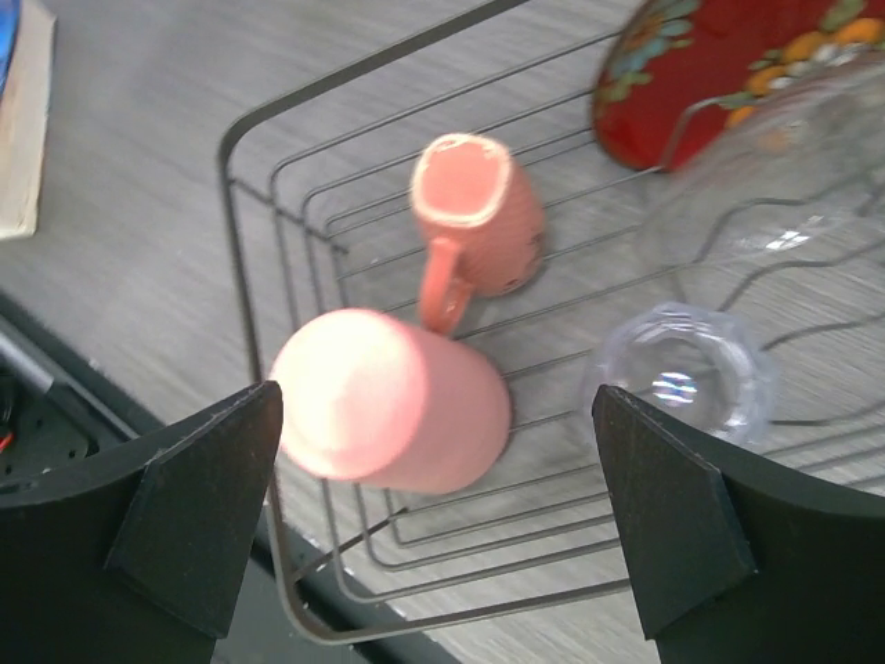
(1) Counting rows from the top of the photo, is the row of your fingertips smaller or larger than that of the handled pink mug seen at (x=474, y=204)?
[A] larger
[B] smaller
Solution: A
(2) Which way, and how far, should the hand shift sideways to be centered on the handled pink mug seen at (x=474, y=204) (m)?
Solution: right by 0.015 m
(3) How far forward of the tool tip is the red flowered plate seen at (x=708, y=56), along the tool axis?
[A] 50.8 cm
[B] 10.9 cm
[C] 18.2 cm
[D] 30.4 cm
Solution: C
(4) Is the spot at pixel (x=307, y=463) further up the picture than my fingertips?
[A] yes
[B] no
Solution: B
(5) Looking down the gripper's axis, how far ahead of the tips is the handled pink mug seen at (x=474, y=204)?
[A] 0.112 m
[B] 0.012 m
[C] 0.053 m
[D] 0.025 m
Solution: A
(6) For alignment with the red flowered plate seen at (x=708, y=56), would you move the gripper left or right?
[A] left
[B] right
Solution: B
